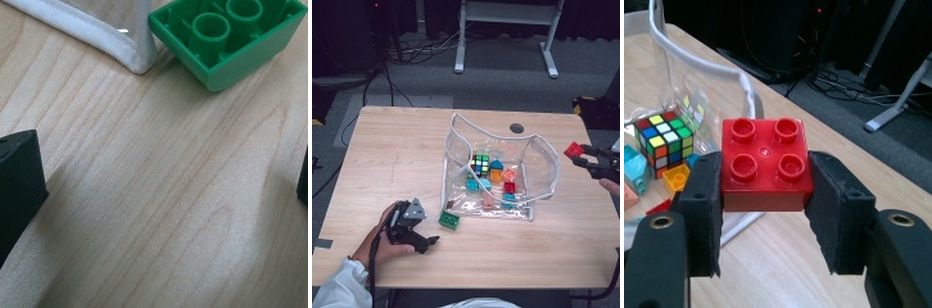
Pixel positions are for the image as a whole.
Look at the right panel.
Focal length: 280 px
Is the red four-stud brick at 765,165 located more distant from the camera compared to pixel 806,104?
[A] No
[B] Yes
A
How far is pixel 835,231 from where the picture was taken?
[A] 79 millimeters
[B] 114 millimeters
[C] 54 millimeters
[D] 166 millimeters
A
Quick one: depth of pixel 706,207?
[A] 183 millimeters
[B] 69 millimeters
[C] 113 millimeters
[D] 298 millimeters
B
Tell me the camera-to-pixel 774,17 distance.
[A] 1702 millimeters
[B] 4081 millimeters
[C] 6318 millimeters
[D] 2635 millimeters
A
